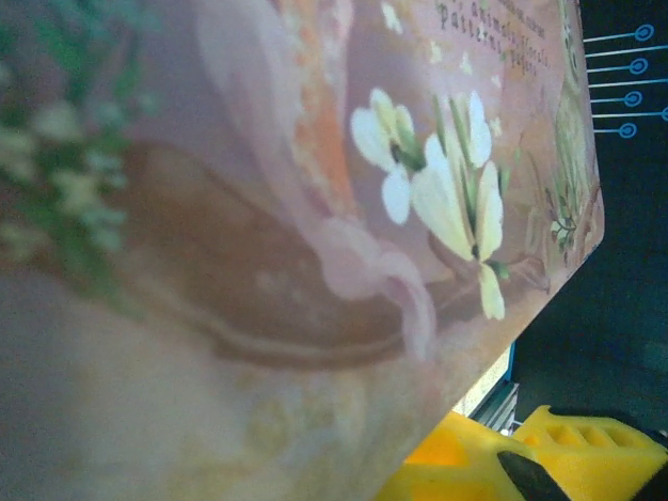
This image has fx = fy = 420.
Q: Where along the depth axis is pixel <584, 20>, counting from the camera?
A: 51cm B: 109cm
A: A: 51cm
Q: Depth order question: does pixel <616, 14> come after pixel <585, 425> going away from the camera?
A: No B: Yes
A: B: Yes
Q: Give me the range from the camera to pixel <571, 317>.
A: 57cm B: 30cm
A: A: 57cm
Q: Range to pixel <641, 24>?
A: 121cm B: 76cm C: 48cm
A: C: 48cm
